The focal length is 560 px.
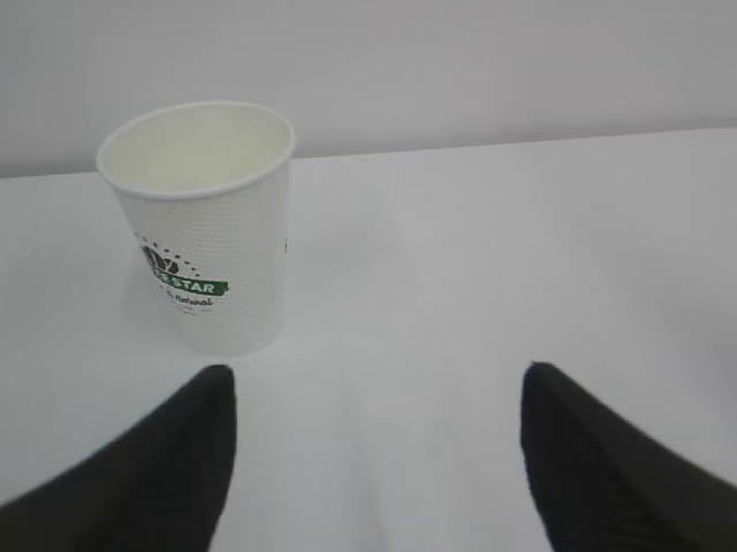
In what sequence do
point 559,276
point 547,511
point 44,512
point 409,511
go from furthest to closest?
point 559,276 > point 409,511 > point 547,511 > point 44,512

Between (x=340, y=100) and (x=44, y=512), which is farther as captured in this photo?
(x=340, y=100)

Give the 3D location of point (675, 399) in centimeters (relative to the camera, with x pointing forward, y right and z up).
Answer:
(28.7, 15.4, -7.2)

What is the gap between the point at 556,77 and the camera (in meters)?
0.498

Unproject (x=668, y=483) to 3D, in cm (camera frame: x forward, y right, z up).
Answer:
(7.5, 3.9, -3.0)

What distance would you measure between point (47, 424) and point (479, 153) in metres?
0.373

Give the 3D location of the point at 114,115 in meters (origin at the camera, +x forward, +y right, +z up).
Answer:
(0.455, -0.202, 0.113)

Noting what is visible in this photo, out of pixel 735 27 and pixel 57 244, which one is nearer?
pixel 57 244

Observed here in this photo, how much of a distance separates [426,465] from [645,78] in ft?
1.389

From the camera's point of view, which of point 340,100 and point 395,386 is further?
point 340,100

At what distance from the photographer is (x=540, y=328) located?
327 mm

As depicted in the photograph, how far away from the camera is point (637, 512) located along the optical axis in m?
0.075

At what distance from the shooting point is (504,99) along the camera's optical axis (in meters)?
0.504

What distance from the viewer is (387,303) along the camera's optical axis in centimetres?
34.3

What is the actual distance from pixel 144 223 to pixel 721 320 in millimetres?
318

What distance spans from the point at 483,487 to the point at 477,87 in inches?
13.77

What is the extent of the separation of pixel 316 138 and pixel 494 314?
0.806 feet

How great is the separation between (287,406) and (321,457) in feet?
0.112

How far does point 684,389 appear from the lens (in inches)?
11.52

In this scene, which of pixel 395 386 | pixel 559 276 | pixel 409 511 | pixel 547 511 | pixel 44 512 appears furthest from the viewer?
pixel 559 276

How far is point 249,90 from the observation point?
458 mm

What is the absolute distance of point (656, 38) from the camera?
1.597 feet

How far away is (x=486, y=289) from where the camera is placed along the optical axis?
0.353m
